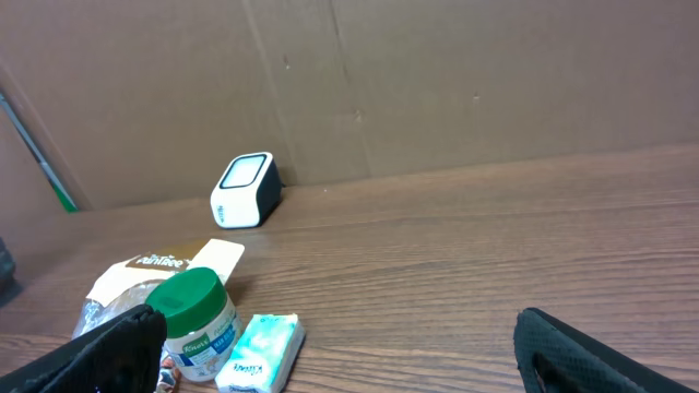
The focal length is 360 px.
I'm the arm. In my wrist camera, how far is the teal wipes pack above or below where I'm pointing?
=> 7.0 inches down.
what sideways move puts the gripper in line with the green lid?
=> 5.3 inches left.
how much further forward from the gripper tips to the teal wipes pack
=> 5.1 inches.
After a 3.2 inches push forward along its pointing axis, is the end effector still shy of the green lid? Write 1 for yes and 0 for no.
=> 1
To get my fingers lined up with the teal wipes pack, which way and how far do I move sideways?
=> 2.9 inches left.
